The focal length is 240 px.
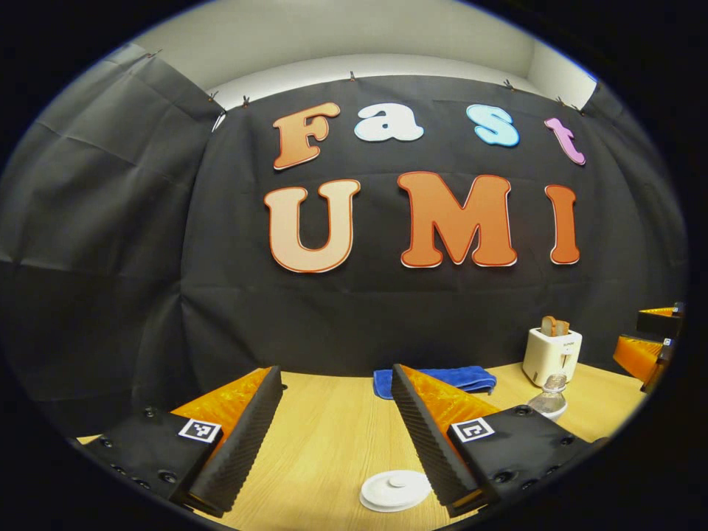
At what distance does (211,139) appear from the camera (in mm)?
755

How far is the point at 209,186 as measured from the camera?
2.322 ft

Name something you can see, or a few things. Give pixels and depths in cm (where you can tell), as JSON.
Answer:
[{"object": "round white teacup lid", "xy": [394, 490]}, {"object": "clear water bottle", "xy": [549, 398]}, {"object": "white toaster", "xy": [552, 354]}, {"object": "wooden table", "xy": [327, 442], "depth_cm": 32.2}, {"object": "folded blue towel", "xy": [468, 379], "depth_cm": 50.2}]

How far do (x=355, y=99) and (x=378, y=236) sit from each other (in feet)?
2.149

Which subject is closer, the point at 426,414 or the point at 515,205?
the point at 426,414

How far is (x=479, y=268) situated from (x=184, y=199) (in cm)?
99.9

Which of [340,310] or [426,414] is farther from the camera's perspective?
[340,310]

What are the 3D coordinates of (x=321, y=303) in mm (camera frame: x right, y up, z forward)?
(-95, -129, 690)

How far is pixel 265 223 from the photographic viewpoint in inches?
28.60

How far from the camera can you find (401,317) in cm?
65.8

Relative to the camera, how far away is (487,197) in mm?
607

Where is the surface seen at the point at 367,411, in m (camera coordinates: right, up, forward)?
(0.041, -0.390, 0.461)

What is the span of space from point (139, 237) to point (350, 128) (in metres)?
0.796

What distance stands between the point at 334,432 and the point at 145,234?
765 millimetres

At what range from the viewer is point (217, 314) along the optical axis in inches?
26.73

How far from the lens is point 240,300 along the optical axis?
71.0cm

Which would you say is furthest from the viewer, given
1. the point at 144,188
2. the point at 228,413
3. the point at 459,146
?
the point at 459,146

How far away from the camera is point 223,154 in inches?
28.92
